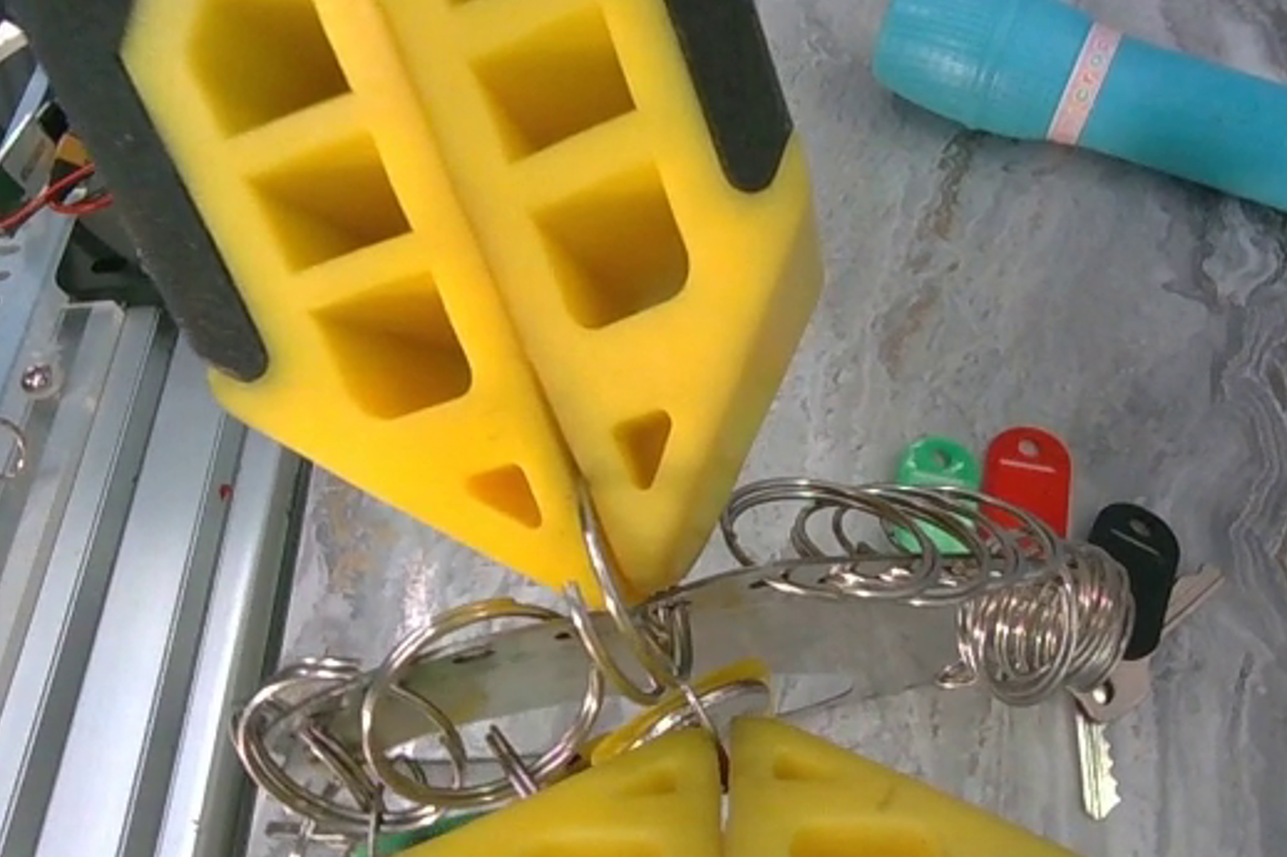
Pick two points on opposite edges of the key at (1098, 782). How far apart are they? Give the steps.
Physical span: about 2.1 cm
Opposite edges: (1091, 722), (1103, 818)
Apparent span = sqrt((1103 - 1091)^2 + (818 - 722)^2) = 97 px
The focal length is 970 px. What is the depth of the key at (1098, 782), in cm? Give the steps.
Depth = focal length * physical span / apparent span = 970 * 2.1 / 97 = 21.0 cm
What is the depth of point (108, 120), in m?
0.071
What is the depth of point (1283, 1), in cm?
35.0
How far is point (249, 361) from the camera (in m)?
0.075
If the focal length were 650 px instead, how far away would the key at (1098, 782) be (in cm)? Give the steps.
Depth = focal length * physical span / apparent span = 650 * 2.1 / 97 = 14.1 cm
